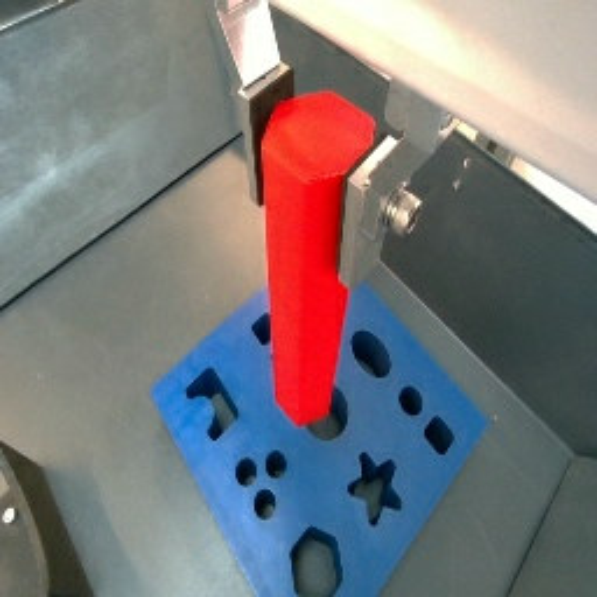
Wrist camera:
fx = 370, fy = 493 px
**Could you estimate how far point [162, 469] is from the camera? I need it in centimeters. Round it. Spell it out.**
thirty-seven centimetres

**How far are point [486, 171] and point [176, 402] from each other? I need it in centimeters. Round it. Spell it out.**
thirty-three centimetres

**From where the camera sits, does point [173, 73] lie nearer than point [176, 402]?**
no

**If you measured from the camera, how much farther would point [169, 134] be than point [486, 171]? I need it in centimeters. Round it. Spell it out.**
twenty centimetres

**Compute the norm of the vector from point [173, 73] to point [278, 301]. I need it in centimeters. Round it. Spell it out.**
forty-seven centimetres

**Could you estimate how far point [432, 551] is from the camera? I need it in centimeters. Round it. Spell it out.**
thirty-four centimetres

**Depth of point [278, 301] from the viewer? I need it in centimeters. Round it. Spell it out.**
sixteen centimetres

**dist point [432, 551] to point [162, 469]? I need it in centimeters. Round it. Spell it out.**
twenty-seven centimetres

